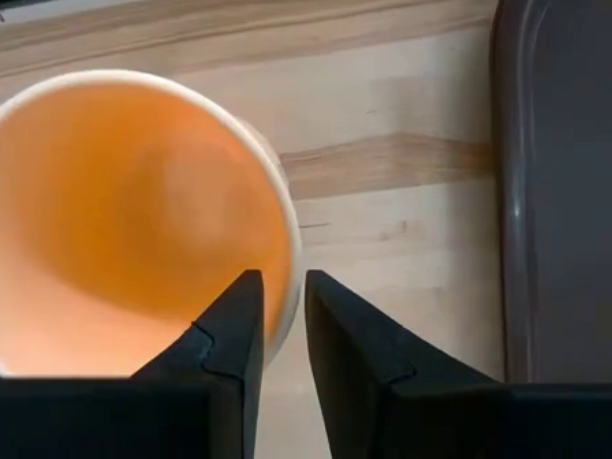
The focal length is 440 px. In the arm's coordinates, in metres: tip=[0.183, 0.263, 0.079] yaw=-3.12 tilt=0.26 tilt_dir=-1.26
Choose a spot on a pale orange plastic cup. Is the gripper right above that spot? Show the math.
Pale orange plastic cup: at (116, 201)
Spot straight below the gripper: (290, 294)
Offset right in the image ≈ -0.063 m
Offset up in the image ≈ 0.019 m
Image right, in the arm's axes = (cos(yaw), sin(yaw)) = (cos(-3.12), sin(-3.12)) = (-1.000, -0.022)
Image up, in the arm's axes = (-sin(yaw), cos(yaw)) = (0.022, -1.000)
Move = offset right × image right + offset up × image up = -0.063 × (-1.000, -0.022) + 0.019 × (0.022, -1.000) = (0.063, -0.018) m
Target = tip + move = (0.183, 0.263) + (0.063, -0.018) = (0.246, 0.245) m
Length of the move = √(0.063² + (-0.018)²) = 0.066 m
Lined up (within 0.02 m)? 0.066 ≥ 0.02, so no
